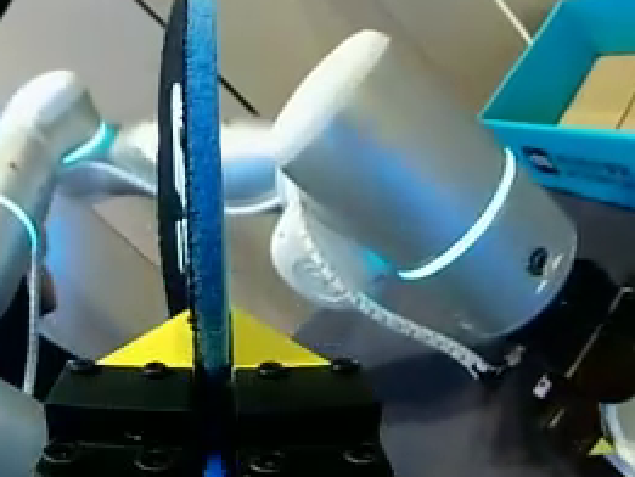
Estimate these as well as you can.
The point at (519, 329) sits 0.29 metres from the camera.
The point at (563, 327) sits 0.30 metres from the camera.
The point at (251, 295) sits 1.91 metres from the camera.
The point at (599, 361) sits 0.29 metres from the camera.
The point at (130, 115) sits 1.64 metres from the camera.
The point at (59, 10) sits 1.42 metres from the camera.
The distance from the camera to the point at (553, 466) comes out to 0.46 metres.
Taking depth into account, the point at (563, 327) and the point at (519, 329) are 0.03 metres apart.
